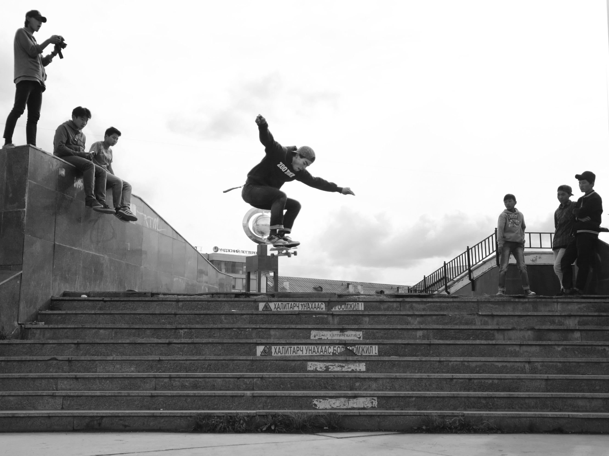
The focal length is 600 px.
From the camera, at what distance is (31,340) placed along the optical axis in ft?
21.6

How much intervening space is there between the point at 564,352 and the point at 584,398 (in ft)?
3.05

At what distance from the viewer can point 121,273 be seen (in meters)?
10.2

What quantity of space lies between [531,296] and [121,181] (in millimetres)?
6165

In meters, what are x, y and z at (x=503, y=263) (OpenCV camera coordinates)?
(3.21, 0.57, 9.69)

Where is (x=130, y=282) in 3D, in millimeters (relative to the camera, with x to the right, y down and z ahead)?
(-3133, 984, 10677)

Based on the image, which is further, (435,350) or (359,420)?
(435,350)

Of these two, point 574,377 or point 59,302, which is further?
point 59,302

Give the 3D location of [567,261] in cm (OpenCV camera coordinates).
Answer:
(401, 51, 916)

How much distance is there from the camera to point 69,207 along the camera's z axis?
838 centimetres

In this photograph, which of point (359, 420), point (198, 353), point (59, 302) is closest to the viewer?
point (359, 420)

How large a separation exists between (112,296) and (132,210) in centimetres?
352

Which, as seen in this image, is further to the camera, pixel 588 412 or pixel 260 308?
pixel 260 308

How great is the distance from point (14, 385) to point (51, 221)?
108 inches

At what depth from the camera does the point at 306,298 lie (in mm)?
7646

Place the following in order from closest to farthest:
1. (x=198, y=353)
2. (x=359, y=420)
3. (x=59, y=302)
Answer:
(x=359, y=420) → (x=198, y=353) → (x=59, y=302)

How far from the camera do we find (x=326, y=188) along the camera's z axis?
964 cm

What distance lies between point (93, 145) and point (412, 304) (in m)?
5.56

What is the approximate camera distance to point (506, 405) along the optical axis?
5.54 meters

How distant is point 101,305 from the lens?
7542mm

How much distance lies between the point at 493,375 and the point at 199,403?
283 cm

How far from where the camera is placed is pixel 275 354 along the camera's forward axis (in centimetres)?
637

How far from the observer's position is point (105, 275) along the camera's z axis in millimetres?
9574
